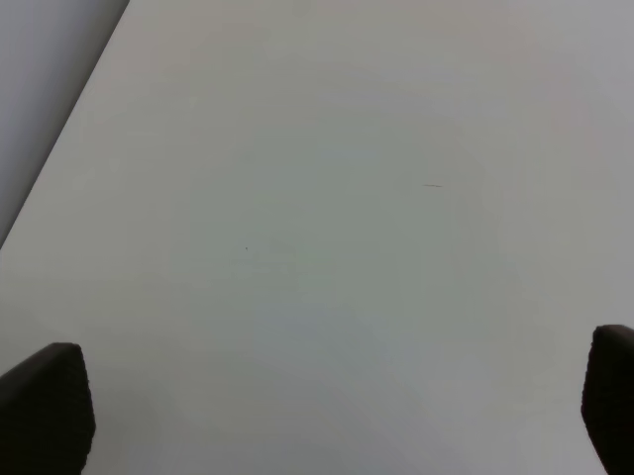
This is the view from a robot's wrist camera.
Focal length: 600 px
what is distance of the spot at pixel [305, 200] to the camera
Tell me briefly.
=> Its depth is about 439mm.
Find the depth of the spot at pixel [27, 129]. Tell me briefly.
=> About 488mm from the camera.
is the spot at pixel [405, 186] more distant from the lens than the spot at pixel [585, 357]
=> Yes.
